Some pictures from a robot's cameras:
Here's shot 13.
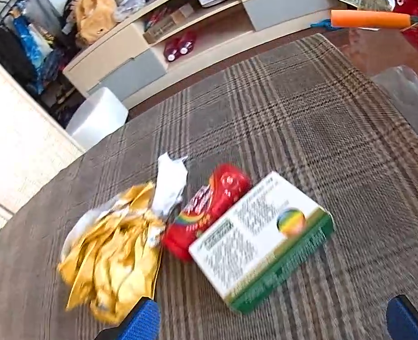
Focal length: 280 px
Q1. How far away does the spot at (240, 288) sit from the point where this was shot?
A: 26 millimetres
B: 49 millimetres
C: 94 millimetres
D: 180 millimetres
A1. D

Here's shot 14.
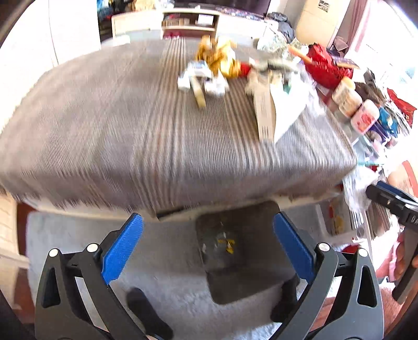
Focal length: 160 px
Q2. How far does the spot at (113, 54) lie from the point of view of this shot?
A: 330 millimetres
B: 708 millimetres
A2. A

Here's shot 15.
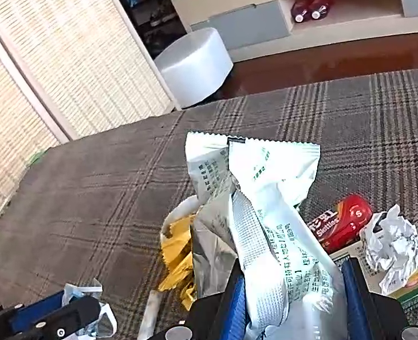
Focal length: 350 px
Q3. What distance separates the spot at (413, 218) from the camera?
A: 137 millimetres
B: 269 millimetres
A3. B

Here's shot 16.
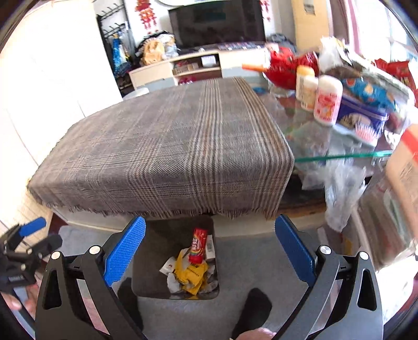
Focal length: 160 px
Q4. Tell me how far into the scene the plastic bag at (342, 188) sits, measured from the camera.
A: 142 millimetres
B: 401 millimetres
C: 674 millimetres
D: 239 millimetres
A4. D

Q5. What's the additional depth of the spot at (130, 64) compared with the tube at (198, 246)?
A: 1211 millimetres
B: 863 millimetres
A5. A

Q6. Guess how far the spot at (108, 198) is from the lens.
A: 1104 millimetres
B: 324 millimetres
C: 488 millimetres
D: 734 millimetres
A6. B

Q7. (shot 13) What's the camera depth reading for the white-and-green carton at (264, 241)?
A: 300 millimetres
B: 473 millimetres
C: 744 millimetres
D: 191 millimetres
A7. D

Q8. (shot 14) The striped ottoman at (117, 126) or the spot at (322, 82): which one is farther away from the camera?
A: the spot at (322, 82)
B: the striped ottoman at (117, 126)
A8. A

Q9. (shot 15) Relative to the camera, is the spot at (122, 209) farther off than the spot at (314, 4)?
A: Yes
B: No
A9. B

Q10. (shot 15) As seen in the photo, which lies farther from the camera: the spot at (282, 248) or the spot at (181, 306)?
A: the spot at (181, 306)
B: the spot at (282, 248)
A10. A

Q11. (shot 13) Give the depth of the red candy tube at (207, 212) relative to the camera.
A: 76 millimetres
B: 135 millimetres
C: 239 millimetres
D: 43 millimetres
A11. C

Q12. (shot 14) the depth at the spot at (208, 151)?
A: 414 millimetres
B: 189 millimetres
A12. B

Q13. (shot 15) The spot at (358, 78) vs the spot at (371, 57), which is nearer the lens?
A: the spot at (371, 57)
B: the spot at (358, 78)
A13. B

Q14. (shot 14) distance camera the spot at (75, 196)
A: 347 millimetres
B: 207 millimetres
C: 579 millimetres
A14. B

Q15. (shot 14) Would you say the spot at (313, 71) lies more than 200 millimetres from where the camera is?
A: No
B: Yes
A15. B

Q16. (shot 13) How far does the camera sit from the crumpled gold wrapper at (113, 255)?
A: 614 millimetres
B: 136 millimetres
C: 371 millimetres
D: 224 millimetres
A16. D

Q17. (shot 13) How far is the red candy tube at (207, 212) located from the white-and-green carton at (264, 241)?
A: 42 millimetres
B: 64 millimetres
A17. B

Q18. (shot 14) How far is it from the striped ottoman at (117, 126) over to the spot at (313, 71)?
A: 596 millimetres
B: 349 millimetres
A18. A

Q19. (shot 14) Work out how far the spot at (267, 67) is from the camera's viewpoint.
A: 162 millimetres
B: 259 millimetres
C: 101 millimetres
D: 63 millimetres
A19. B

